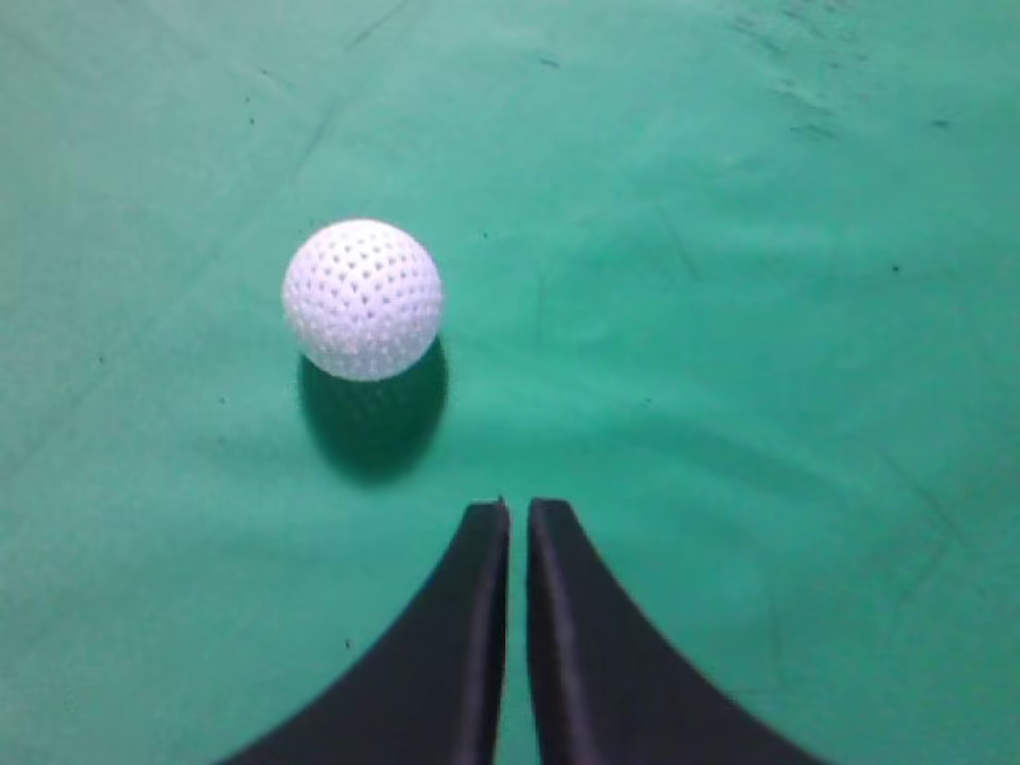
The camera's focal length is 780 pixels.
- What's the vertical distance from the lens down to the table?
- 217 millimeters
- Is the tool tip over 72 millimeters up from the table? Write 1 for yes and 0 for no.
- 1
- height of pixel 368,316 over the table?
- 39 millimeters
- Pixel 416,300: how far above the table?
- 35 millimeters
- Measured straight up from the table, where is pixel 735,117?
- 0 millimeters
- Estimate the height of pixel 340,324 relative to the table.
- 38 millimeters
